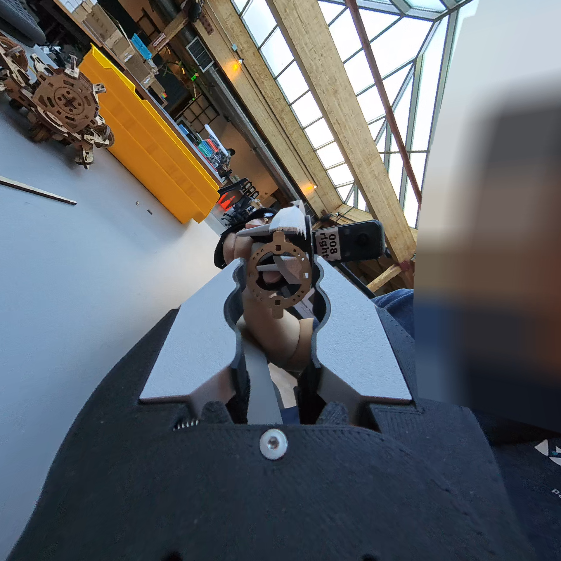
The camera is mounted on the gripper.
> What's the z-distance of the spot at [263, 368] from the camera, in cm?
35.7 cm
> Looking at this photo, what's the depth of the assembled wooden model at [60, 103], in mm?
250 mm
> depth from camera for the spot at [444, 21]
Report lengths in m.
4.492 m
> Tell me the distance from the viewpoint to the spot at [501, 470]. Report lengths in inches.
7.7 in
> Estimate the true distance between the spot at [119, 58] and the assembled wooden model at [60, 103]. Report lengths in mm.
5014 mm
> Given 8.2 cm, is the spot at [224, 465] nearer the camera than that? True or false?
true
